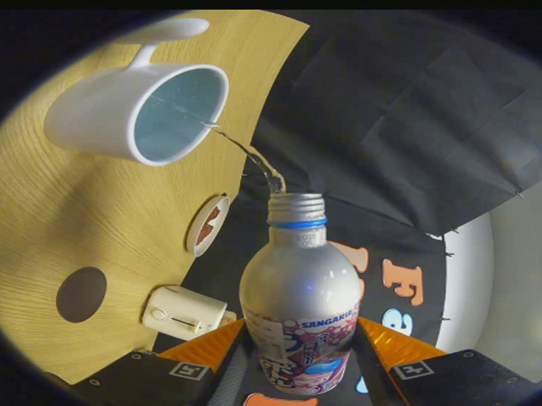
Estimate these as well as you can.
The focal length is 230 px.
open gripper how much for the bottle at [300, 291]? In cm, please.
6.0 centimeters.

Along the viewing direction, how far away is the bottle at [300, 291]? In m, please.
0.097 meters.

